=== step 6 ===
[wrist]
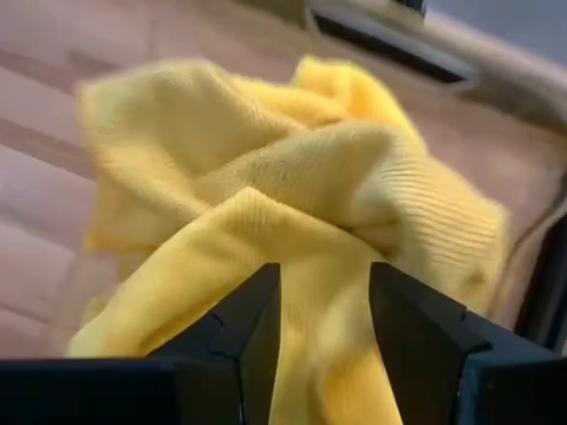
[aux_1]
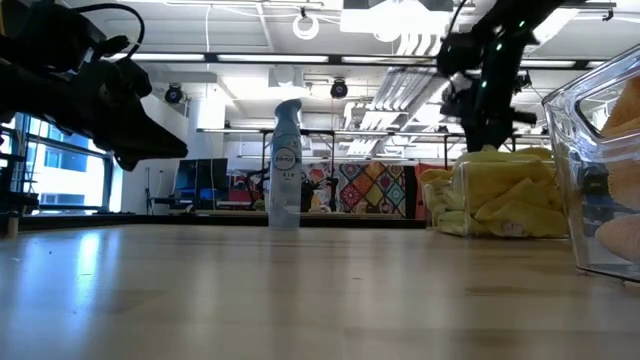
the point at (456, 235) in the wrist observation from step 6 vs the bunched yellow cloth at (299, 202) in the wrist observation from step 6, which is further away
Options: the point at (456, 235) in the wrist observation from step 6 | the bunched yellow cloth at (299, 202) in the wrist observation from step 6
the bunched yellow cloth at (299, 202) in the wrist observation from step 6
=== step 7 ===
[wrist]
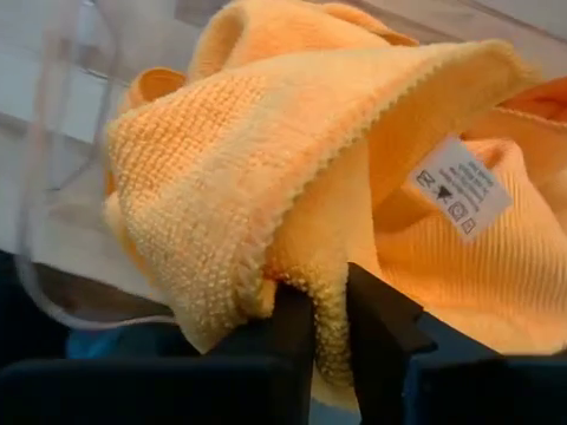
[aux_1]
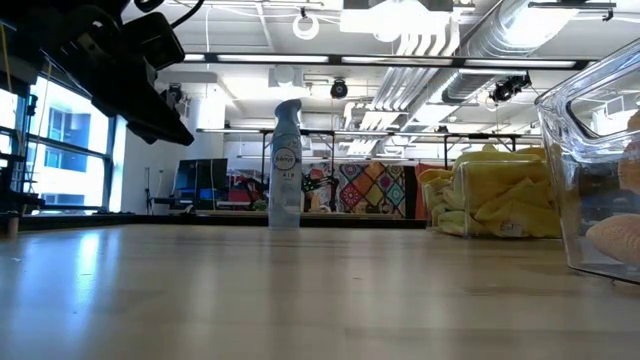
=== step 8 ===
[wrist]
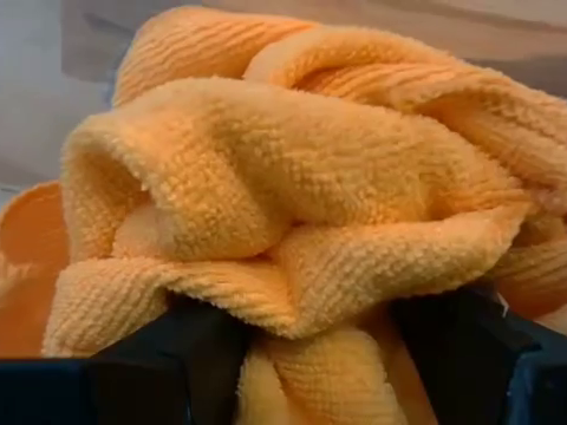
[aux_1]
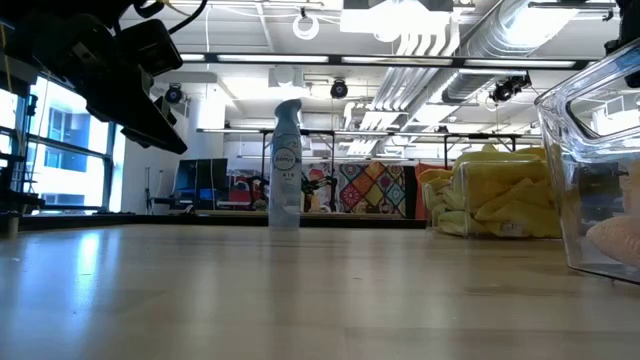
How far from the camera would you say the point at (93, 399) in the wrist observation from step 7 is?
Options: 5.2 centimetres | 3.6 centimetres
3.6 centimetres
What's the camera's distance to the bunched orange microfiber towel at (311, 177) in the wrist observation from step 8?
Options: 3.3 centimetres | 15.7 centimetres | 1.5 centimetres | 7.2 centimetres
7.2 centimetres
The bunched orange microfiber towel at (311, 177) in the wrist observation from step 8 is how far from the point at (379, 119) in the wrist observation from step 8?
1.8 centimetres
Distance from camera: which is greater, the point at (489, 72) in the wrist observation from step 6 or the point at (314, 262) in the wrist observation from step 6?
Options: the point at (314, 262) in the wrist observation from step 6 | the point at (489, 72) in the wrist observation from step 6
the point at (489, 72) in the wrist observation from step 6
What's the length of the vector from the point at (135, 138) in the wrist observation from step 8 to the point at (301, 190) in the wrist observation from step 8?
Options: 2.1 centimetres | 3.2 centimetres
3.2 centimetres
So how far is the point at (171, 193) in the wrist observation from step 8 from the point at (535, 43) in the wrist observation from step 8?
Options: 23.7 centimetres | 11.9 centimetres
11.9 centimetres
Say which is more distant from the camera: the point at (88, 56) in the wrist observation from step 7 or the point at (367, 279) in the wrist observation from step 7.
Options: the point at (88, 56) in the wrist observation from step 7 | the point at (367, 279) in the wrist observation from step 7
the point at (88, 56) in the wrist observation from step 7
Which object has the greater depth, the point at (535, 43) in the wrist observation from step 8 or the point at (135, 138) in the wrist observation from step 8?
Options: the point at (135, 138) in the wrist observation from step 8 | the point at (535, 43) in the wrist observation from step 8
the point at (535, 43) in the wrist observation from step 8
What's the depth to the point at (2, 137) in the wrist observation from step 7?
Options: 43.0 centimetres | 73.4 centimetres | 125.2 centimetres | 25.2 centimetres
25.2 centimetres
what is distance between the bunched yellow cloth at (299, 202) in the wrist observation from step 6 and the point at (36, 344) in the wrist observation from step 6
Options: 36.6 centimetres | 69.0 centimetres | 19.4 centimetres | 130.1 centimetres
19.4 centimetres
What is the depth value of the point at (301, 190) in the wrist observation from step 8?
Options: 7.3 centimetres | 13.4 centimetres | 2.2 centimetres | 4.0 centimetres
7.3 centimetres
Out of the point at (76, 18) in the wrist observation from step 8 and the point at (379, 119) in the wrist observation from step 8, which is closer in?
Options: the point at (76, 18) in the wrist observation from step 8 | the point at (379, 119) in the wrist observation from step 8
the point at (379, 119) in the wrist observation from step 8
